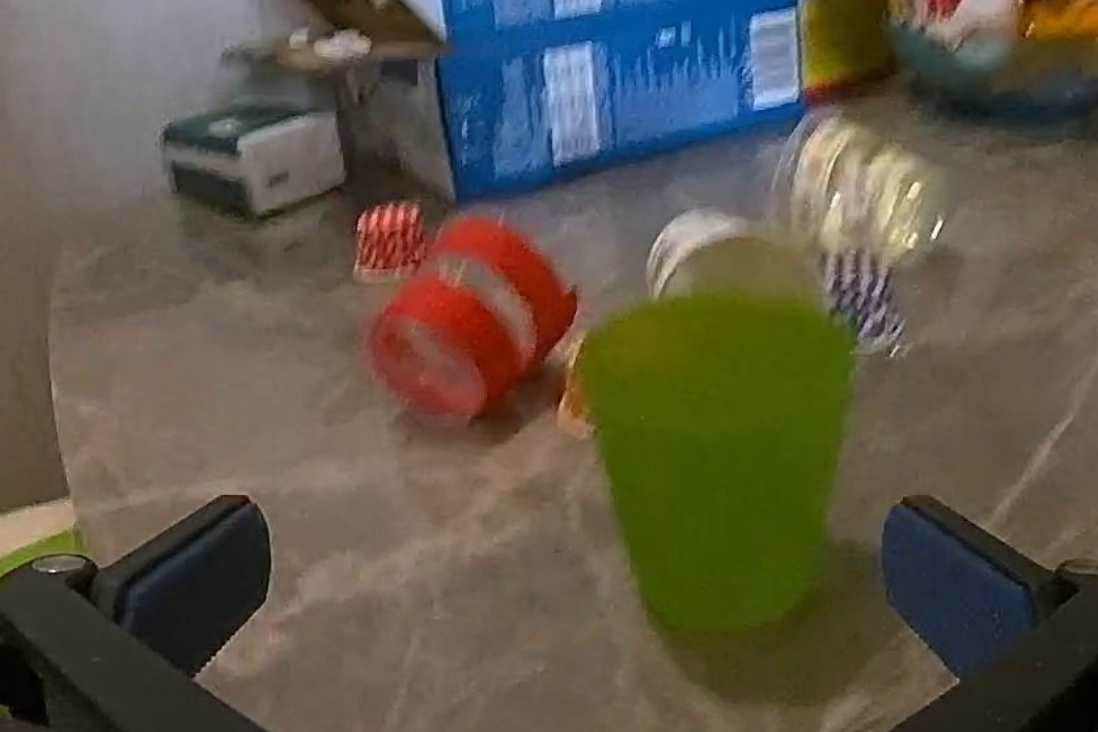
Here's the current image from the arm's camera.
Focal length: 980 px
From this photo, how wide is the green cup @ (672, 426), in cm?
Best guess: 6 cm.

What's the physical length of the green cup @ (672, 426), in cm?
Roughly 10 cm.

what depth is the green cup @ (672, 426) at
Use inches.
Its depth is about 9 in.

